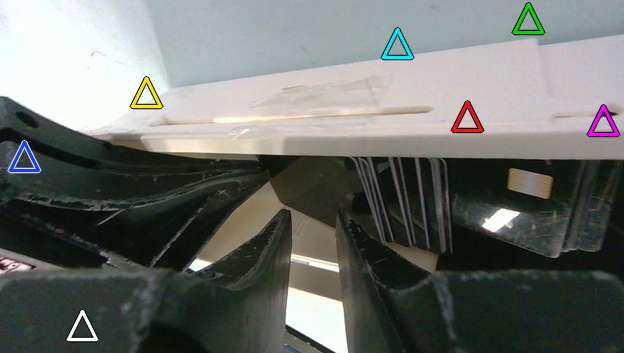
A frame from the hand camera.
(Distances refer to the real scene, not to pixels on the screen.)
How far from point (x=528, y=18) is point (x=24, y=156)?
The distance of point (x=24, y=156) from point (x=528, y=18) is about 6.5 in.
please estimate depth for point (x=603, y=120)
The depth of point (x=603, y=120) is 2.3 in.
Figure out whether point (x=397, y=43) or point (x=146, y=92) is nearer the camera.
Looking at point (x=146, y=92) and point (x=397, y=43), the camera sits closer to point (x=397, y=43).
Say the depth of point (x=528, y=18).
Measured from the camera, point (x=528, y=18) is 3.9 in away.
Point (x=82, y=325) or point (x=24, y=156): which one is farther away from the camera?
Between point (x=82, y=325) and point (x=24, y=156), the one lying at greater depth is point (x=24, y=156).
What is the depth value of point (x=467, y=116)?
The distance from the camera to point (x=467, y=116) is 2.9 in.
